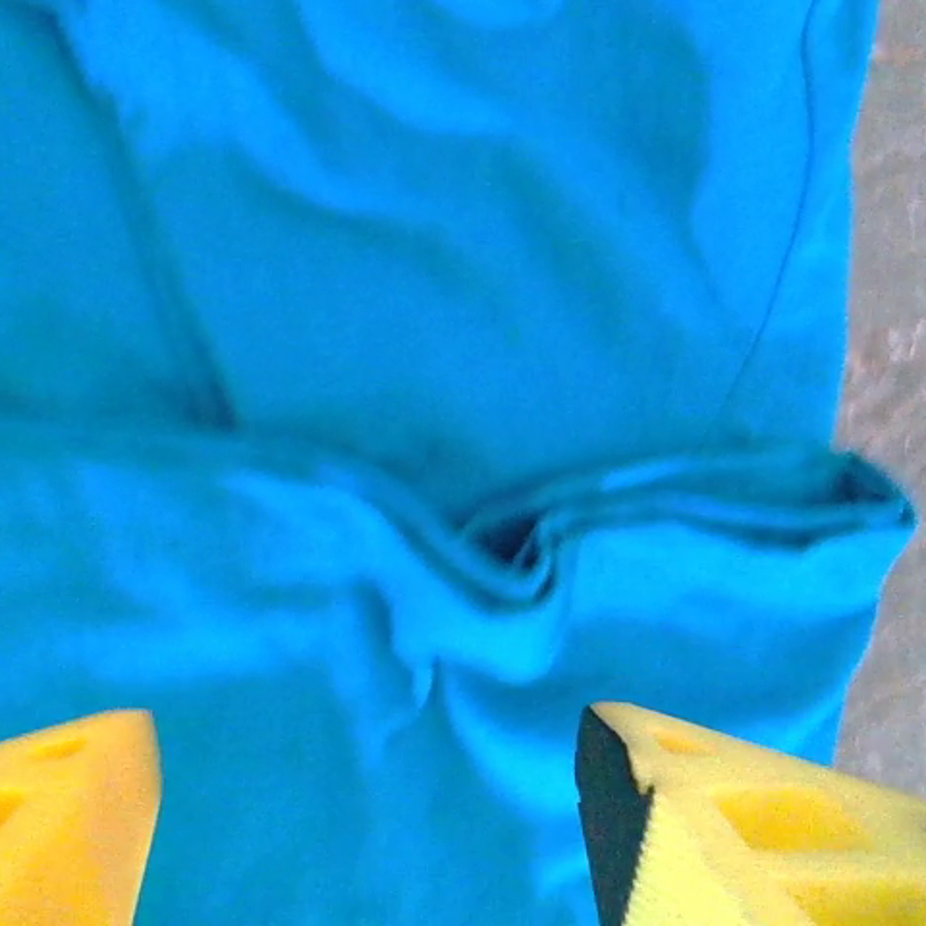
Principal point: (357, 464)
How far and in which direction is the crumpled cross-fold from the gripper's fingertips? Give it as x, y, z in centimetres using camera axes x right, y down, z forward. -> [3.5, -1.8, 7.3]
